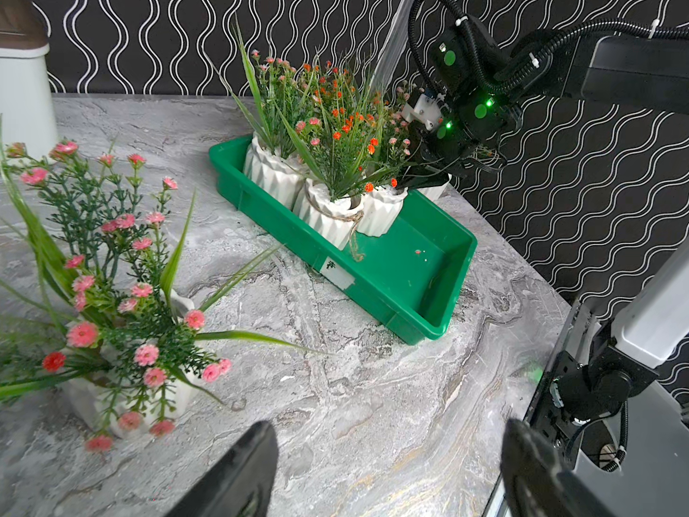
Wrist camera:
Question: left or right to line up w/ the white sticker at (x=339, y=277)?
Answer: Left

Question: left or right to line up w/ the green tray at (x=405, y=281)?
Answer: Right

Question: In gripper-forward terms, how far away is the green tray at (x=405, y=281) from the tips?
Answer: Approximately 386 mm

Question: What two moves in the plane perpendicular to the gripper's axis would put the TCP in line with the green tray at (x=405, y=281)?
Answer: Right 24 mm, down 173 mm

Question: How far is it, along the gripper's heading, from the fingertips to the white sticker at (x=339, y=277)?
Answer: Approximately 307 mm

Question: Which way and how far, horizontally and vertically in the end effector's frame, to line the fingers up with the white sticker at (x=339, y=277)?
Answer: Left 69 mm, down 122 mm

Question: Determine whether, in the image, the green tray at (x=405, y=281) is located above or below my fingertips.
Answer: Above

